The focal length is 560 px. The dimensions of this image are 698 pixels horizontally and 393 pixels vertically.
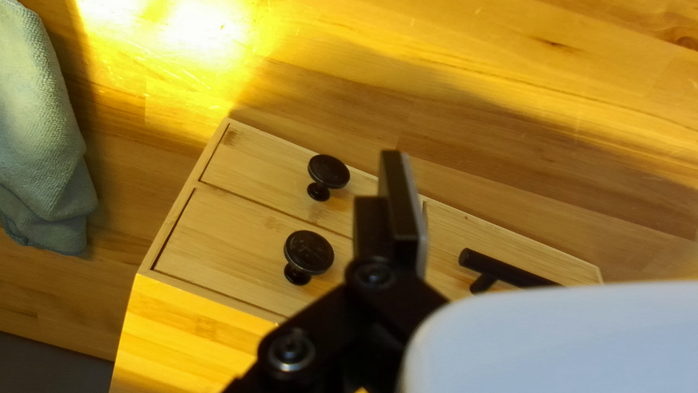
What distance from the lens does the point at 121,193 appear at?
48.4 centimetres

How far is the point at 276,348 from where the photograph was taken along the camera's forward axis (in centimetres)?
9.1

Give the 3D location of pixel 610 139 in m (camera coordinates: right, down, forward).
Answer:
(0.184, -0.040, 0.392)

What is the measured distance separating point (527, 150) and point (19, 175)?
389mm

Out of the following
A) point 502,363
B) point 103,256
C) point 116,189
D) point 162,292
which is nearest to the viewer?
point 502,363

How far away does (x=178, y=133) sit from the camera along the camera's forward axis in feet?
1.419

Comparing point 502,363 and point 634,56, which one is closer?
point 502,363

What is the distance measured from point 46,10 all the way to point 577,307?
0.414m

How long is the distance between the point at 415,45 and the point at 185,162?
0.700ft

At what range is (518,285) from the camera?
1.198 ft

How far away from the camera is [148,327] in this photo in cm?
32.3

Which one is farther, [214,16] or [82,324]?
[82,324]

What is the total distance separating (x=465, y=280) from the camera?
0.380m

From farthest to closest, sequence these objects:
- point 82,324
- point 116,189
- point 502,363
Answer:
point 82,324, point 116,189, point 502,363

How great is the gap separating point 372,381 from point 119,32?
1.165 ft

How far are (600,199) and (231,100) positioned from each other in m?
0.291

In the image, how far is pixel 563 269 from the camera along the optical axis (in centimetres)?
44.0

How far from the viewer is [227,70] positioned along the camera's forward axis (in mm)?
391

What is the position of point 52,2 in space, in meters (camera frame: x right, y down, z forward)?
(-0.207, -0.135, 0.373)

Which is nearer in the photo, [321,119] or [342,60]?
[342,60]

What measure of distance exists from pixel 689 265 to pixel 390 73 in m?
0.296

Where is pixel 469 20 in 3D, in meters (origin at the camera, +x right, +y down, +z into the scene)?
(0.076, -0.112, 0.348)

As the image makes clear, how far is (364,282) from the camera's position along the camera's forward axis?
0.329 ft
